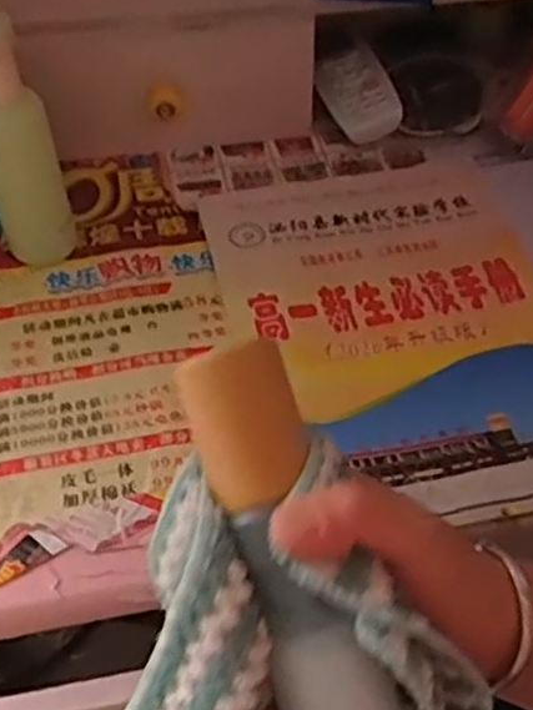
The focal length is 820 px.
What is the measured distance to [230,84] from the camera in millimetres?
628

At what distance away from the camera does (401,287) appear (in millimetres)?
538

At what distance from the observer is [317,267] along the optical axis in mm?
544

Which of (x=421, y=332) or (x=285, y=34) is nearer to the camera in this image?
(x=421, y=332)

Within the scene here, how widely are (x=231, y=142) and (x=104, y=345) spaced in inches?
8.71

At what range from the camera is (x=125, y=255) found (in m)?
0.557

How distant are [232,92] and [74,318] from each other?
22.6 centimetres

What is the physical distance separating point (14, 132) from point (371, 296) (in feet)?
0.771

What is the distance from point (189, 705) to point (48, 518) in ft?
0.661

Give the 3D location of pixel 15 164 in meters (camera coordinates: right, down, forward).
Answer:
(-0.148, -0.112, 0.500)

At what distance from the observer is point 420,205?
0.591m

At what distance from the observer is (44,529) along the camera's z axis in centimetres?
42.2

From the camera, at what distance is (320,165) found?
627mm

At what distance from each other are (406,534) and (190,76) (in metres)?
0.453

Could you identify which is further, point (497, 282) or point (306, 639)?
point (497, 282)

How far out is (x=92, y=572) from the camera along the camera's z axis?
40.8 cm

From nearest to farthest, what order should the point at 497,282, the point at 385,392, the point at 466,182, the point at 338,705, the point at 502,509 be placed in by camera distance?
the point at 338,705, the point at 502,509, the point at 385,392, the point at 497,282, the point at 466,182

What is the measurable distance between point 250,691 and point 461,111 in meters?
0.541

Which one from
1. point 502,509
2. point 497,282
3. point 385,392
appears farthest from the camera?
point 497,282

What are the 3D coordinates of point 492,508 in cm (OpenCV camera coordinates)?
(11.9, 8.1, 42.4)

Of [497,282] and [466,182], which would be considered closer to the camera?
[497,282]

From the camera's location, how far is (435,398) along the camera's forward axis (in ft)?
1.544

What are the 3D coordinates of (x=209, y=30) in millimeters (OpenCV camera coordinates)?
(-41, -236, 613)
